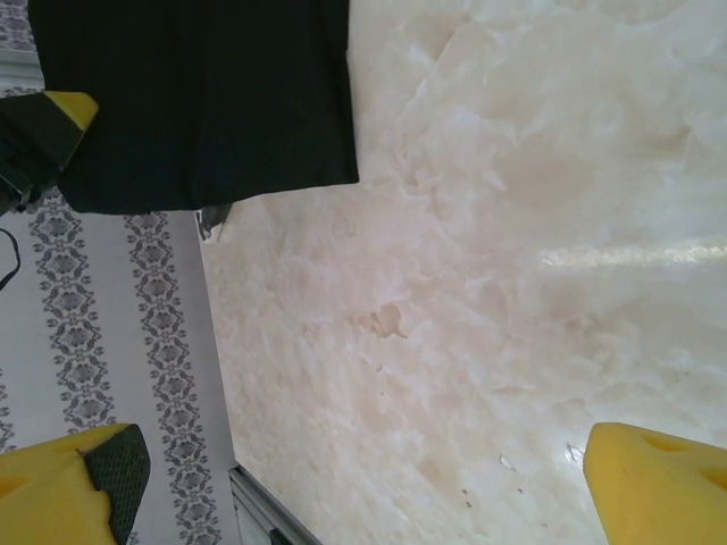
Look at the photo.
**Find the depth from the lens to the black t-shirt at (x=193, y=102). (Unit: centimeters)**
38.7 cm or so.

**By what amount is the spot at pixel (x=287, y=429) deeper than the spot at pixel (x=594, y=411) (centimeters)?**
Roughly 33.9 cm farther from the camera.

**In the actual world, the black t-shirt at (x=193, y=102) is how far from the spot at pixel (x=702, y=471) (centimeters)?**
Around 41.8 cm, point to point.

